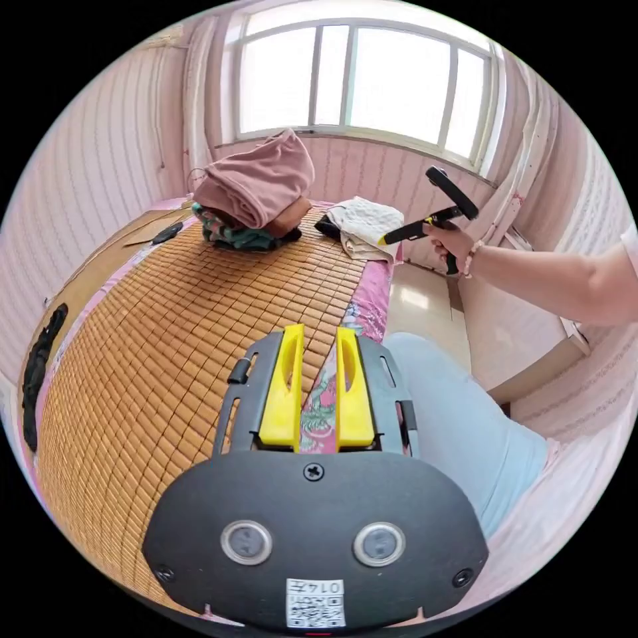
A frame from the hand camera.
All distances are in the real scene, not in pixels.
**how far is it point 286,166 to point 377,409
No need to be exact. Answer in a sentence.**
Measured point to point, point 286,166 and point 377,409 are 675 millimeters apart.

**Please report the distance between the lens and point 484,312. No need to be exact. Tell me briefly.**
The photo places point 484,312 at a depth of 1015 millimeters.

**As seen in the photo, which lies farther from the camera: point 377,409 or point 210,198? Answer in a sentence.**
Measured from the camera, the farther of point 377,409 and point 210,198 is point 210,198.

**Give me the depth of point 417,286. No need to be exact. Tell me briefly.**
Point 417,286 sits 1463 millimeters from the camera.

